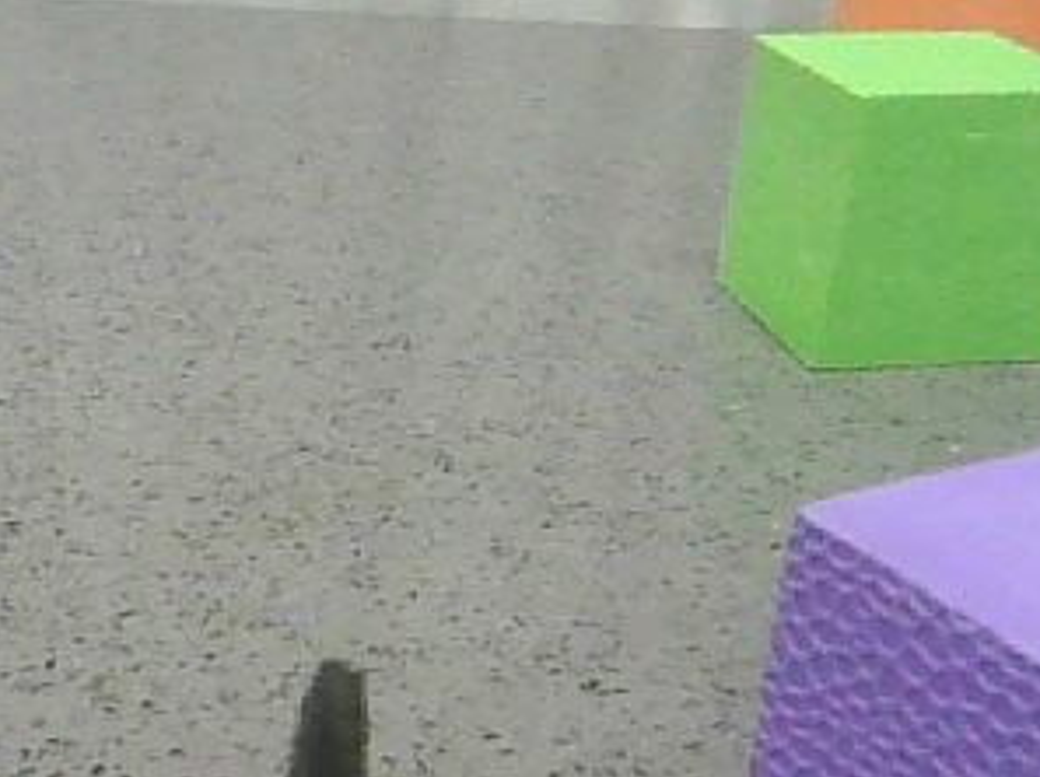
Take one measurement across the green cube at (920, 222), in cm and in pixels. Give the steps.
Actual span: about 7.7 cm
Edges: (920, 33), (920, 362)
Apparent span = 362 - 33 = 329 px
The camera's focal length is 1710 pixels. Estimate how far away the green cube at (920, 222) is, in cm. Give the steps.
Distance from the camera = focal length * actual span / apparent span = 1710 * 7.7 / 329 = 40.0 cm
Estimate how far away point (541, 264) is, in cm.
45.0
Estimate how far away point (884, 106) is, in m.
0.360
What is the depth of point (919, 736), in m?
0.186
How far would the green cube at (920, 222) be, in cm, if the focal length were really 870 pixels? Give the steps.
Distance from the camera = focal length * actual span / apparent span = 870 * 7.7 / 329 = 20.4 cm
